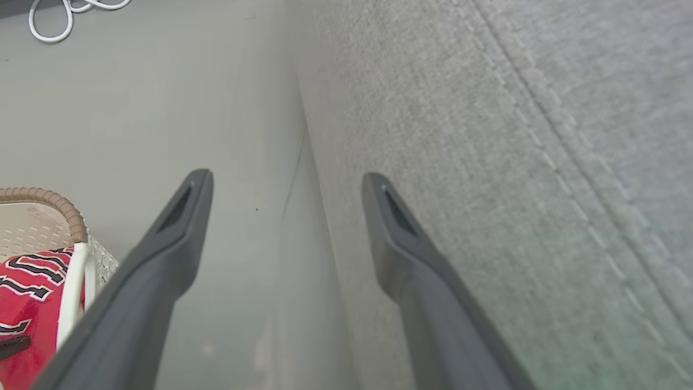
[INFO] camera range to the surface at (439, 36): 12 cm
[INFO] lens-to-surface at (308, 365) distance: 38 cm
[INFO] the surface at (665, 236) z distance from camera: 8 cm
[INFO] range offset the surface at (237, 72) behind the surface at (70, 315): 32 cm
